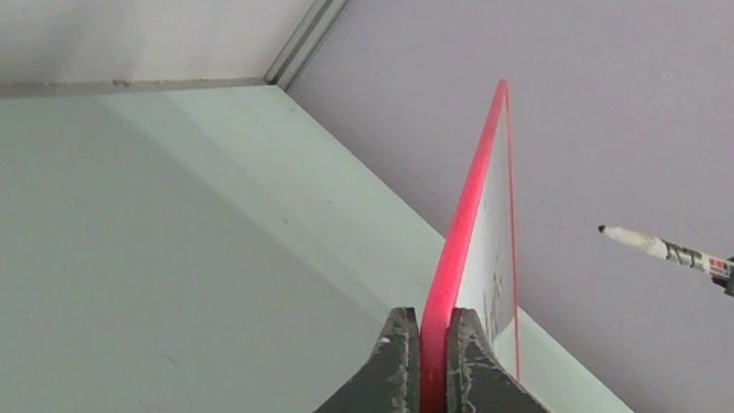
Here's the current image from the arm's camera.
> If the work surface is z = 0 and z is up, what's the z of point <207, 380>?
0 millimetres
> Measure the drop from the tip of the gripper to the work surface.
233 millimetres
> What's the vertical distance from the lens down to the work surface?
300 millimetres
